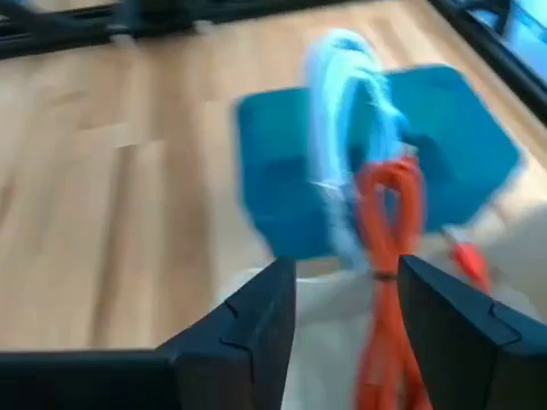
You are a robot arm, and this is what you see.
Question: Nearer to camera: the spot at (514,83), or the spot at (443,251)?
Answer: the spot at (443,251)

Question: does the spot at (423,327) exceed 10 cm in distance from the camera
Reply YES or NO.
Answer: NO

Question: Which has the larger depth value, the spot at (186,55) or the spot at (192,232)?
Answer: the spot at (186,55)

